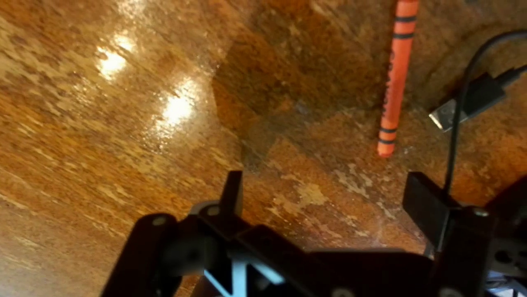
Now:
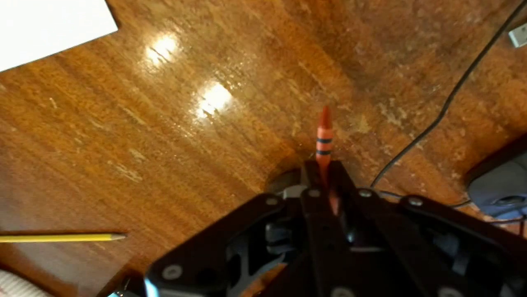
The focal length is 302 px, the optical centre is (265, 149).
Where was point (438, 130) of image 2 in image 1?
hidden
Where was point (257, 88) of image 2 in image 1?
[169, 161]
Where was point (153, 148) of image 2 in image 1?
[45, 234]
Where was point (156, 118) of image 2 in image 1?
[38, 201]
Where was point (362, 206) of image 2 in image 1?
on the gripper
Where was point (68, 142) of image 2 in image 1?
out of view
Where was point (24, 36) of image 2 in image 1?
out of view
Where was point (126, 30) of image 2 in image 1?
out of view
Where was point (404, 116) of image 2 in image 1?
[369, 183]
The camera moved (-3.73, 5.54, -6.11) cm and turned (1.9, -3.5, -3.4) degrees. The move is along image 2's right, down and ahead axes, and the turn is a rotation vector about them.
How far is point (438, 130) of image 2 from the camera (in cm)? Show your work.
In image 1: hidden, so can't triangulate
Estimated depth ~ 23.8 cm
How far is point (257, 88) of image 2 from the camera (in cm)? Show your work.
In image 1: (169, 161)
Lens distortion: small
With the camera's turn undone = (169, 161) rotated by (-1.9, 3.5, 3.4) degrees = (188, 166)
Disparity in y = 166 - 88 = 78 px
Pixels from centre = 166 - 149 = 17 px
Depth = (focal length * move down - pixels from centre * move ahead) / disparity = (302 * 5.54 - 17 * (-6.11)) / 78 = (1673.08 - (-103.87)) / 78 = 1776.95 / 78 = 22.8 cm
